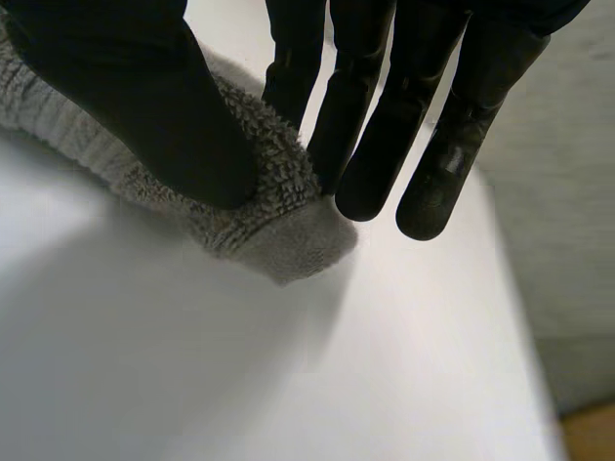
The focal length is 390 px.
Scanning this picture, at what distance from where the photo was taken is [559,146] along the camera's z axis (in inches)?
22.84

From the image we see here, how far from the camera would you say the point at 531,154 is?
0.597 m

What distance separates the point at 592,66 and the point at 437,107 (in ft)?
0.662

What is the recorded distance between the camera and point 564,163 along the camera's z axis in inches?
23.23

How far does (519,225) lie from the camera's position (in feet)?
2.164

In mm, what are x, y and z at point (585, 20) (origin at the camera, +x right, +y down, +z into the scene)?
(360, -272, 497)

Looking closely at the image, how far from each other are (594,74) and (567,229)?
0.802 feet

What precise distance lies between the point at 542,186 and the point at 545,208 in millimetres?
42

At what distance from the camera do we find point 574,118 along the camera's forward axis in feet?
1.824

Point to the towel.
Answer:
[278, 232]

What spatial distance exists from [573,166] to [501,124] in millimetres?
130

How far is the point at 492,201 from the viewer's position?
65.1cm

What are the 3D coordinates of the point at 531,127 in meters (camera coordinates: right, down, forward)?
(0.337, -0.155, 0.577)

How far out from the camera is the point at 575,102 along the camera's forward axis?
1.790ft

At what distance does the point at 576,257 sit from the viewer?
66.2 centimetres
